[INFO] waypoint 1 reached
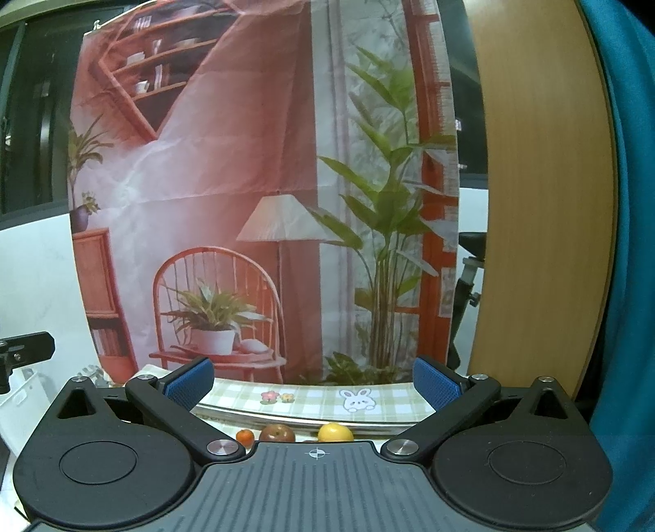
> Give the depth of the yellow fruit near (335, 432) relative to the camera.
48.9 centimetres
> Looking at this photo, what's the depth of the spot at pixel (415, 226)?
78.1 centimetres
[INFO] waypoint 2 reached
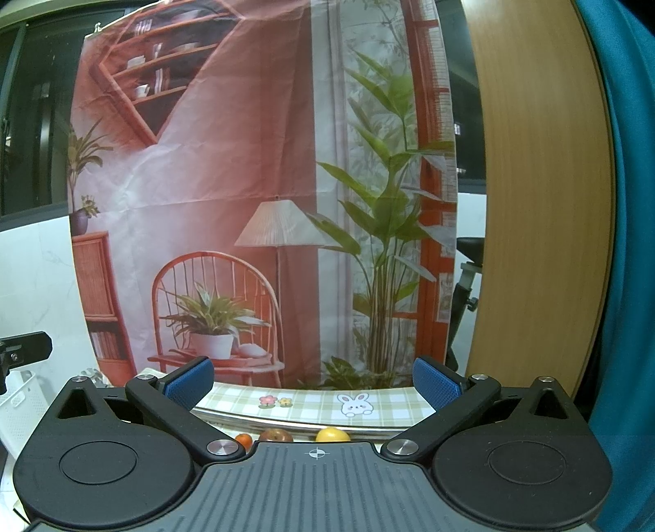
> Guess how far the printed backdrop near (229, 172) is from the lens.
76.0 centimetres
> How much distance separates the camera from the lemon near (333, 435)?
49.2 centimetres
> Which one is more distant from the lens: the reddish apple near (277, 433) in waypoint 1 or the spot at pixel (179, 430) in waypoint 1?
The reddish apple near (277, 433) in waypoint 1
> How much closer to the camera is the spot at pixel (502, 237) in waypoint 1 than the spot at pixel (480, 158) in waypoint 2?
63.6 centimetres
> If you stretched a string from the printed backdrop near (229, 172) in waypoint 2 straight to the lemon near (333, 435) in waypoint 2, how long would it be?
67.7 centimetres
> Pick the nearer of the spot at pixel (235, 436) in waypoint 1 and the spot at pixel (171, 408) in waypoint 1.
The spot at pixel (171, 408) in waypoint 1
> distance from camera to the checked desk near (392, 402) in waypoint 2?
65.1 centimetres
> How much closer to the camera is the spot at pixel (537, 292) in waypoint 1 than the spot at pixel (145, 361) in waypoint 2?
40.8 centimetres
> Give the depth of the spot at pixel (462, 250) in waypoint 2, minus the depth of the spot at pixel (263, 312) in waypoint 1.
13.8 centimetres
